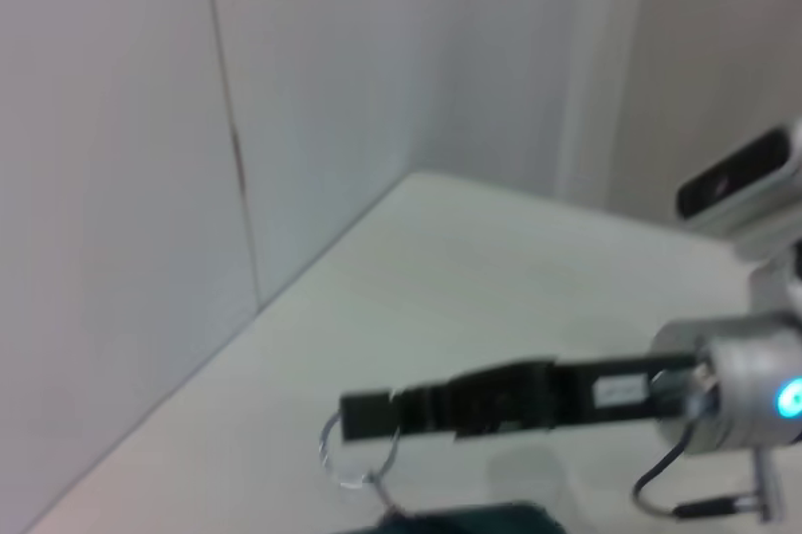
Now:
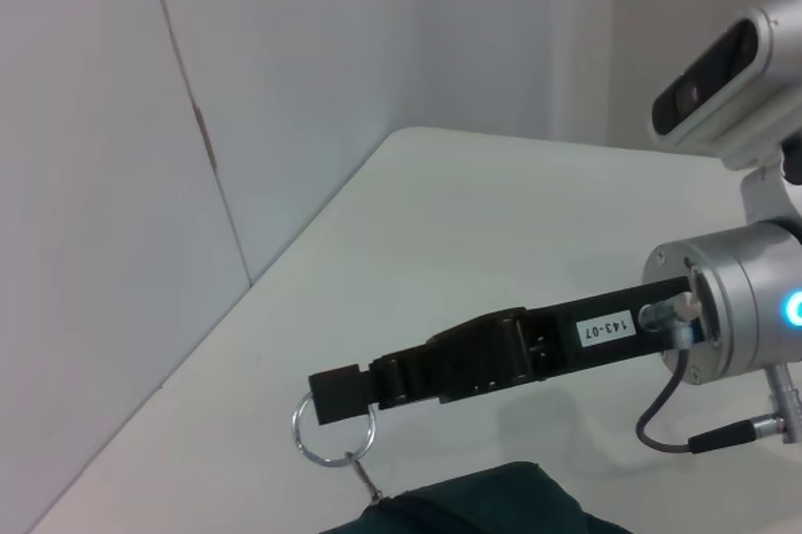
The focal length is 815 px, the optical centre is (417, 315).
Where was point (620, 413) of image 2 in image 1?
[604, 474]
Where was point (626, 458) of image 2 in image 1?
[601, 518]
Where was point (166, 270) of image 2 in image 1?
[188, 282]
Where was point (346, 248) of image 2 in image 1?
[356, 281]
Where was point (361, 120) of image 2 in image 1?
[384, 160]
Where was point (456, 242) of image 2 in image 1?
[462, 289]
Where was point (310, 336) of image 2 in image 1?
[314, 361]
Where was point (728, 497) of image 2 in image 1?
out of view
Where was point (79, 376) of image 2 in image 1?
[94, 374]
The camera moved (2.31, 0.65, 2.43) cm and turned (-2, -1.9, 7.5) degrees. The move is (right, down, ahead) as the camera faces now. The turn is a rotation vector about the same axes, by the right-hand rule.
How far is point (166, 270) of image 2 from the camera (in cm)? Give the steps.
Match in image 1: (188, 282)
Lens distortion: small
Without the rotation = (188, 282) rotated by (2, 1.9, -7.5) degrees = (212, 282)
Shift in x = 212 − 166 = 46 px
Pixels from centre = 212 − 417 = -205 px
Depth = (focal length × move right − pixels from centre × move ahead) / shift = (815 × 2.31 − (-205) × 2.43) / 46 = (1882.65 − (-498.15)) / 46 = 2380.8 / 46 = 51.8 cm
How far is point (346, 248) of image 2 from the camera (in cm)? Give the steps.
Match in image 1: (356, 281)
Lens distortion: small
Without the rotation = (356, 281) rotated by (2, 1.9, -7.5) degrees = (377, 259)
Shift in x = 377 − 346 = 31 px
Pixels from centre = 377 − 417 = -40 px
Depth = (focal length × move right − pixels from centre × move ahead) / shift = (815 × 2.31 − (-40) × 2.43) / 31 = (1882.65 − (-97.2)) / 31 = 1979.85 / 31 = 63.9 cm
